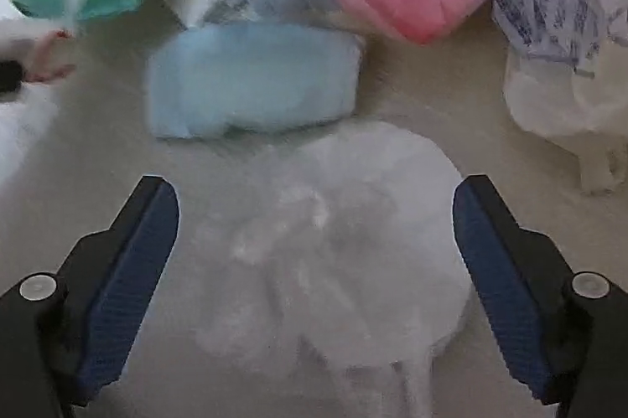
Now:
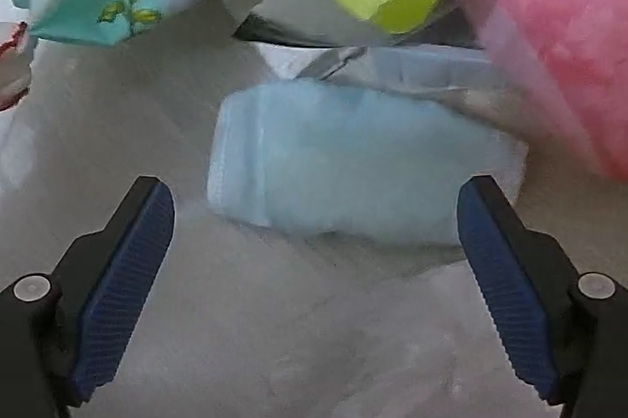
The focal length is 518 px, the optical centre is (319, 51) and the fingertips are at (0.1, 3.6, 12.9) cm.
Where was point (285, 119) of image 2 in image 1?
[194, 57]
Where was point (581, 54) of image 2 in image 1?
out of view
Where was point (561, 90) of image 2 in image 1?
out of view
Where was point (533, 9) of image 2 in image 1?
out of view
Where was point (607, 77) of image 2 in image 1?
out of view
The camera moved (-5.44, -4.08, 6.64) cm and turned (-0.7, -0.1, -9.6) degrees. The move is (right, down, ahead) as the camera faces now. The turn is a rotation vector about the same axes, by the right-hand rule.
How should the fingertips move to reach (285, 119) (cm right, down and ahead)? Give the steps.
In image 1: (194, 57)
Lens distortion: small
With the camera's turn undone = (194, 57) rotated by (0.7, 0.1, 9.6) degrees = (196, 30)
Disparity in x = 196 - 285 = -89 px
Pixels from centre = 196 - 319 = -123 px
Depth = (focal length * move right - pixels from centre * move ahead) / disparity = (518 * (-5.44) - (-123) * 6.64) / (-89) = (-2817.92 - (-816.72)) / (-89) = -2001.2 / (-89) = 22.5 cm
Right of the camera = (x - centre x) * depth / focal length = (285 - 319) * 22.5 / 518 = -1.5 cm
Down from the camera = (y - centre y) * depth / focal length = (119 - 51) * 22.5 / 518 = 3.0 cm
From the fingertips = (right, down, depth) - fingertips = (-1.5, 3.0, 22.5) - (0.1, 3.6, 12.9) = (-1.6, -0.6, 9.6) cm
Between the fingers? no
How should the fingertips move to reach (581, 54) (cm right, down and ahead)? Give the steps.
In image 1: out of view, so can't triangulate
Depth ≈ 12.7 cm
Right of the camera ≈ 7.1 cm
Down from the camera ≈ 0.1 cm
From the fingertips = (right, down, depth) - fingertips = (7.1, 0.1, 12.7) - (0.1, 3.6, 12.9) = (7.0, -3.5, -0.2) cm
Between the fingers? no
